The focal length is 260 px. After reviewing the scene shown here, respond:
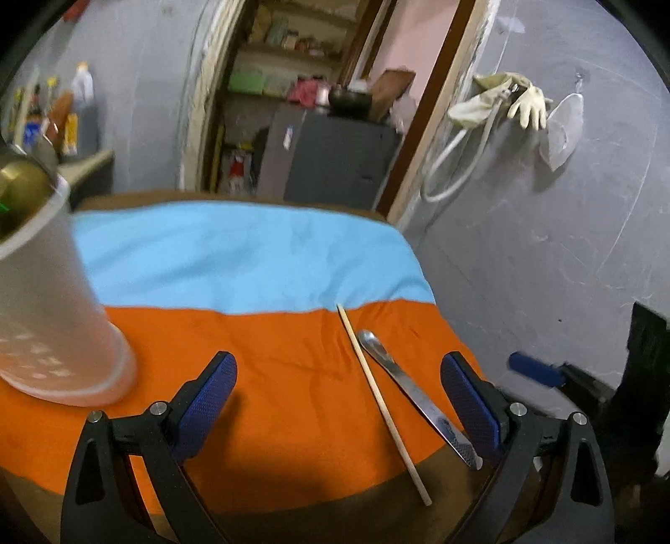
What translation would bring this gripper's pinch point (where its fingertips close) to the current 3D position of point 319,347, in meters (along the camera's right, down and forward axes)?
(-0.013, 0.017, 0.071)

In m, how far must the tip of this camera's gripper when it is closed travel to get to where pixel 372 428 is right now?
0.077

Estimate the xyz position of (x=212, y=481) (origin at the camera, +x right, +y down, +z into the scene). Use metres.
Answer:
(-0.069, 0.111, 0.099)

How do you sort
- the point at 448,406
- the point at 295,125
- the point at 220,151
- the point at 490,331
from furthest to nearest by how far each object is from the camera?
the point at 220,151 → the point at 295,125 → the point at 490,331 → the point at 448,406

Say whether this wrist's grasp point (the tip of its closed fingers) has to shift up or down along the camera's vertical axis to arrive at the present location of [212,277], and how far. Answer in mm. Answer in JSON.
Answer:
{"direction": "up", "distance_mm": 39}

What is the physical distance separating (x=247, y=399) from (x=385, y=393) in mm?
104

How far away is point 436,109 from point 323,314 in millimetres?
830

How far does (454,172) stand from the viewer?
0.784 meters

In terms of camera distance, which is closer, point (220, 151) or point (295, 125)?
point (295, 125)

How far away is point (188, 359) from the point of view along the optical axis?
15.3cm

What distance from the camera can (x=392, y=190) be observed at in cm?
91.5

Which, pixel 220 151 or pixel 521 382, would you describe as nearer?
pixel 521 382

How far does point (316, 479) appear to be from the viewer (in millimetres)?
119

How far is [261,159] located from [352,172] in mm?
674

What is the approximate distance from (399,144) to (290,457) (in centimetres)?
127.6

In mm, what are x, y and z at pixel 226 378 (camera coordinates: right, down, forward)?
(-50, 44, 103)

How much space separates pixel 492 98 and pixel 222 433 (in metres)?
0.924

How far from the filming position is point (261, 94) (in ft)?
4.387

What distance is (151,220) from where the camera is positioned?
0.216m

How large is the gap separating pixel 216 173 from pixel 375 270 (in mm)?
1567

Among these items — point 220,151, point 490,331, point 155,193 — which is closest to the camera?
point 155,193

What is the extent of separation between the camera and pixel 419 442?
0.513ft

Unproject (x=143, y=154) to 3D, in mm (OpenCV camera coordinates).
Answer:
(-490, -325, 453)

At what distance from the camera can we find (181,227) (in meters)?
0.225

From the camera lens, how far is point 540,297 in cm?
53.9

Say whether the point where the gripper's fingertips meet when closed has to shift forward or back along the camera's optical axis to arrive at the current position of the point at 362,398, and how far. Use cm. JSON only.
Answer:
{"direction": "forward", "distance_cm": 4.6}

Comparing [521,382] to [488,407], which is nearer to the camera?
[488,407]
